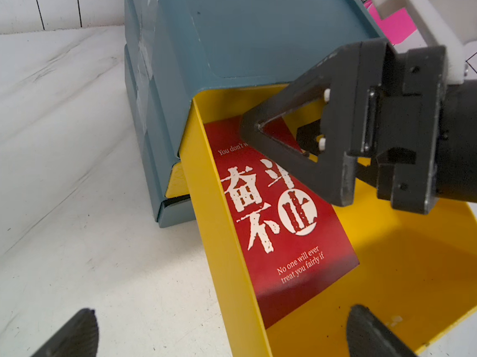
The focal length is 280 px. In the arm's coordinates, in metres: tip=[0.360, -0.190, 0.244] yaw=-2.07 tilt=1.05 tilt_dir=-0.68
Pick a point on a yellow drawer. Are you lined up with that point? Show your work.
Yellow drawer: pixel (428, 274)
Spot straight below the gripper: (143, 333)
Error right in the picture ≈ 0.198 m
Error up in the picture ≈ 0.035 m
Picture right, in the arm's axes = (cos(yaw), sin(yaw)) = (cos(-2.07), sin(-2.07)) = (-0.479, -0.878)
Picture up, in the arm's axes = (-sin(yaw), cos(yaw)) = (0.878, -0.479)
Move = error right × picture right + error up × picture up = 0.198 × (-0.479, -0.878) + 0.035 × (0.878, -0.479) = (-0.064, -0.191) m
Goal = tip + move = (0.360, -0.190) + (-0.064, -0.191) = (0.296, -0.381) m
Distance to move = √((-0.064)² + (-0.191)²) = 0.201 m
Lined up (within 0.02 m)? 0.201 ≥ 0.02, so no
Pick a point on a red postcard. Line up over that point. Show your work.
Red postcard: pixel (298, 250)
Spot straight below the gripper: (143, 333)
Error right in the picture ≈ 0.090 m
Error up in the picture ≈ 0.047 m
Picture right, in the arm's axes = (cos(yaw), sin(yaw)) = (cos(-2.07), sin(-2.07)) = (-0.479, -0.878)
Picture up, in the arm's axes = (-sin(yaw), cos(yaw)) = (0.878, -0.479)
Move = error right × picture right + error up × picture up = 0.090 × (-0.479, -0.878) + 0.047 × (0.878, -0.479) = (-0.002, -0.102) m
Goal = tip + move = (0.360, -0.190) + (-0.002, -0.102) = (0.358, -0.292) m
Distance to move = √((-0.002)² + (-0.102)²) = 0.102 m
Lined up to begin with (within 0.02 m)? 0.102 ≥ 0.02, so no
